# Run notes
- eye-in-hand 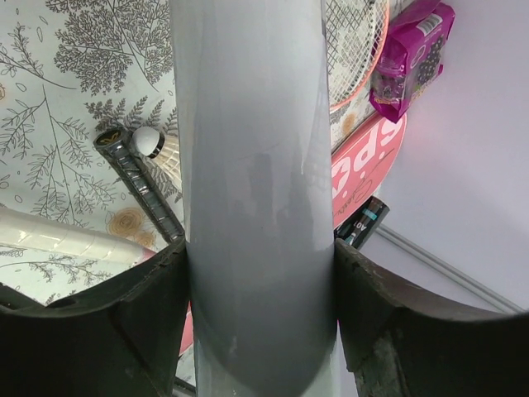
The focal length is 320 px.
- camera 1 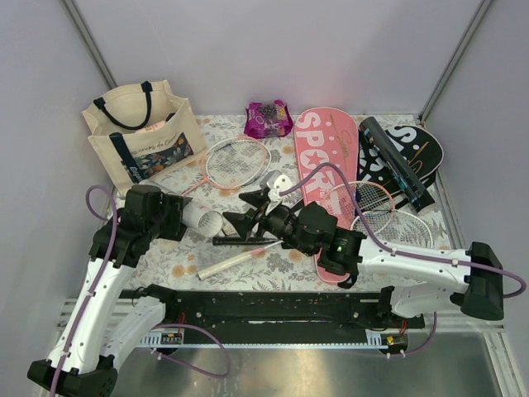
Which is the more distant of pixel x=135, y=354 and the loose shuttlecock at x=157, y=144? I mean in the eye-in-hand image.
loose shuttlecock at x=157, y=144
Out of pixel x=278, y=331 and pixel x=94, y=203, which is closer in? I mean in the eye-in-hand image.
pixel x=278, y=331
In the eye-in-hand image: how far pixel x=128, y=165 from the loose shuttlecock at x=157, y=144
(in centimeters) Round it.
3
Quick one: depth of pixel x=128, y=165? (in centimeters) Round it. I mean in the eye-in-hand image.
29
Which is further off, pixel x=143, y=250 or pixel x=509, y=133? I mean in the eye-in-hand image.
pixel x=509, y=133
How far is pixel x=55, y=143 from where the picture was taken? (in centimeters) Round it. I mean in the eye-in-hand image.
26
